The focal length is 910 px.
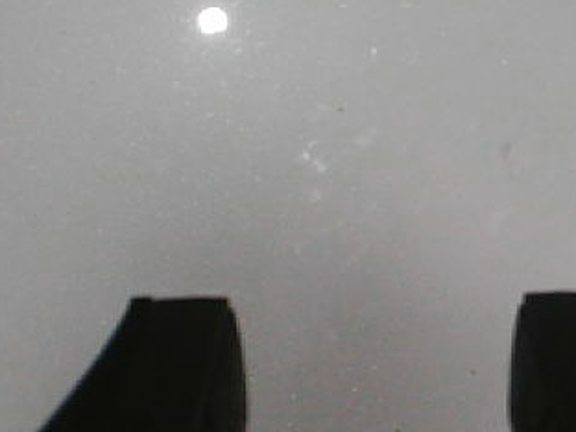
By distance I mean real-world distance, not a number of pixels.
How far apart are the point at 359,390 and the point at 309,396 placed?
0.015 meters

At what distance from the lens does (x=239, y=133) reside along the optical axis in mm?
312

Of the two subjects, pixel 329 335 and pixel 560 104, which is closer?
pixel 329 335

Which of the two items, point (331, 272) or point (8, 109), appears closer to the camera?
point (331, 272)

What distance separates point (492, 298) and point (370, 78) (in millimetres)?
87

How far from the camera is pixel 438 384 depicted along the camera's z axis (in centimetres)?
27.9

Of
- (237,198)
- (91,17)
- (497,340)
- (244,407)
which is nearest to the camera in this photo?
(244,407)

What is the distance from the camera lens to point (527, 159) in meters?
0.300

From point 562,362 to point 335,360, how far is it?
0.614 feet

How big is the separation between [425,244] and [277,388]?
0.211 feet

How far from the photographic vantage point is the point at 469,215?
29.5cm

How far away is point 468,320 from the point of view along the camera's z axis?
0.932 feet

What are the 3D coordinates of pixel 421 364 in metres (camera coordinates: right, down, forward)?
(0.041, 0.045, 0.281)

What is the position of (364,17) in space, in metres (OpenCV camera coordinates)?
(0.028, -0.072, 0.324)

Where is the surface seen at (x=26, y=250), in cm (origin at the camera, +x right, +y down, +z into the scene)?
(-8.4, 1.0, 30.4)

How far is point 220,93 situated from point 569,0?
5.16 inches

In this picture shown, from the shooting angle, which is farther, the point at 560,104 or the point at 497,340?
the point at 560,104

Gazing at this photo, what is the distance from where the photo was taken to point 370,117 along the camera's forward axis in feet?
1.017

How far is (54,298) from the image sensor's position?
0.975 ft

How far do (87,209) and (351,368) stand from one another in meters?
0.101

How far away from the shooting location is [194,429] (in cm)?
9.1

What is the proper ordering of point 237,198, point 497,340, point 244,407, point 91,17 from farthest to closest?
1. point 91,17
2. point 237,198
3. point 497,340
4. point 244,407

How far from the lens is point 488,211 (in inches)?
11.63
